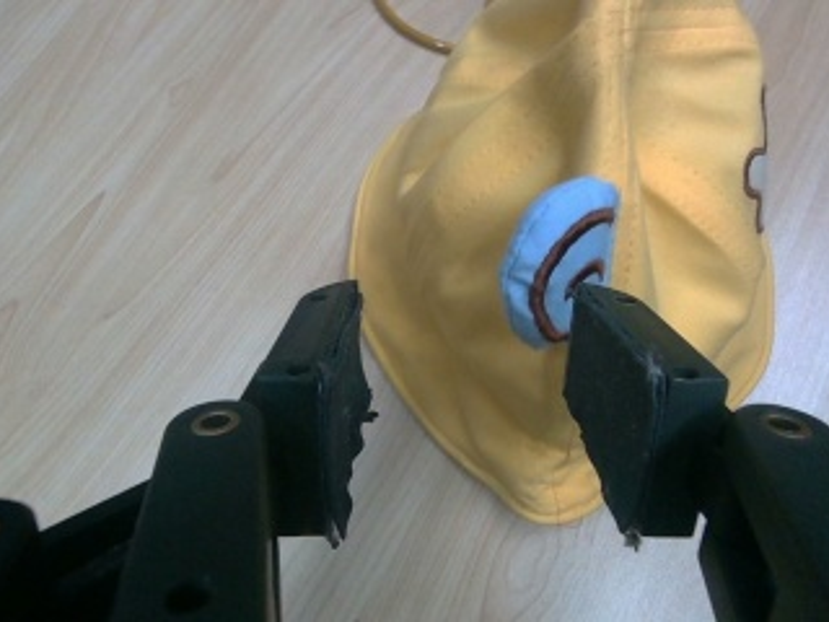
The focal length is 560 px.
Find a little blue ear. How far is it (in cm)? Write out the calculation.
Position in the image: (560, 244)
Endpoints: (521, 334), (599, 179)
Size in the image = √((599 − 521)² + (334 − 179)²) = 174 px
Physical size ≈ 4.1 cm
Distance from the camera = focal length × physical size ÷ size in the image = 560 × 4.1 ÷ 174 = 13.2 cm
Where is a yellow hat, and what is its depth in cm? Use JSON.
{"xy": [477, 206], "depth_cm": 17.9}
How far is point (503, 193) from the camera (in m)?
0.176
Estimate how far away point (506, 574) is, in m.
0.224
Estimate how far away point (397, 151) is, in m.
0.279
